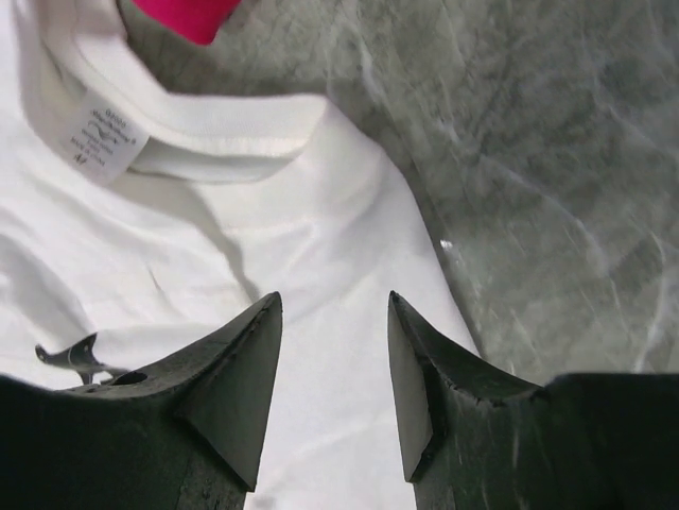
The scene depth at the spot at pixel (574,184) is 0.14 m.
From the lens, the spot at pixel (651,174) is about 0.14 m away.
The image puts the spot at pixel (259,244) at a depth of 0.19 m.
